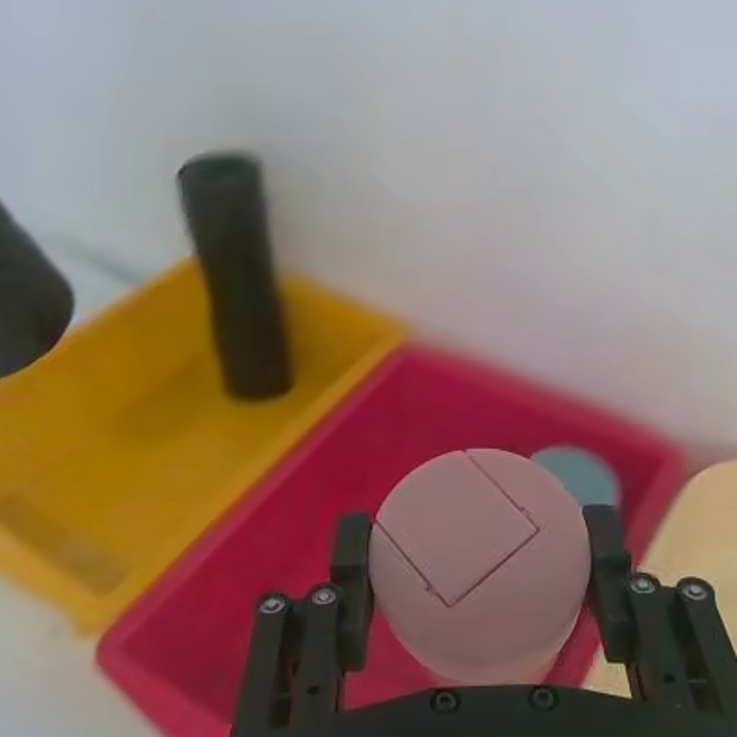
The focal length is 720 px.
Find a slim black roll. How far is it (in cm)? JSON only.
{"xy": [221, 194], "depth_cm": 38.2}
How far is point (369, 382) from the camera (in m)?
0.409
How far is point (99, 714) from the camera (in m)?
0.335
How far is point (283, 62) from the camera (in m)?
0.384
